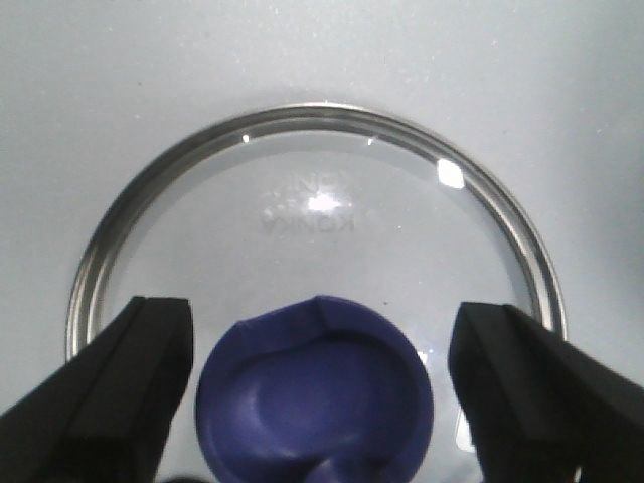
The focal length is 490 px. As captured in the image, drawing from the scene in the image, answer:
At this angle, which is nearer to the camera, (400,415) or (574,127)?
(400,415)

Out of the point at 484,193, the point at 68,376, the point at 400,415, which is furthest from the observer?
the point at 484,193

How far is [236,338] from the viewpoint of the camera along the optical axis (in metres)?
0.125

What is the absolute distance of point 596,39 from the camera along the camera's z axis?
0.584ft

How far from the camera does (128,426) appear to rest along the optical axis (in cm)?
7.0

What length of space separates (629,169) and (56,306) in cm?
21.6

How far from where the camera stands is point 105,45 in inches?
7.10

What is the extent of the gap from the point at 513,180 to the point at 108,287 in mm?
154

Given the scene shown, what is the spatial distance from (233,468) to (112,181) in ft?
0.366

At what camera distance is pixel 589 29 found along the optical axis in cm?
17.8

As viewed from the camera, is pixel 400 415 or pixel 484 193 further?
pixel 484 193

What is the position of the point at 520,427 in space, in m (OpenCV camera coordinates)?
(0.030, 0.031, 0.075)

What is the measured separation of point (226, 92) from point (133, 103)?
34mm

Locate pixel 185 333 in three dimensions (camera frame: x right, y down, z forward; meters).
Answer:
(-0.028, 0.023, 0.101)

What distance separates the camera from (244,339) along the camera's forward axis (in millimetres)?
125

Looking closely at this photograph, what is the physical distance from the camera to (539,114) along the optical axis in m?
0.180

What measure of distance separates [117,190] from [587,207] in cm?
17.2

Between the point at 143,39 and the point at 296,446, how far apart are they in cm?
14.6

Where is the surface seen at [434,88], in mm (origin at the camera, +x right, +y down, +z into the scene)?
(40, -48, 180)

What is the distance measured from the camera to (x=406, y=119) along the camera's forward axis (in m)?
0.180

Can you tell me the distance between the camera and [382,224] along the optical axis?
0.181 metres

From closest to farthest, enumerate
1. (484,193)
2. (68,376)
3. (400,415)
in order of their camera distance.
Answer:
(68,376) → (400,415) → (484,193)

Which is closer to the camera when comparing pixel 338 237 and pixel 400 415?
pixel 400 415
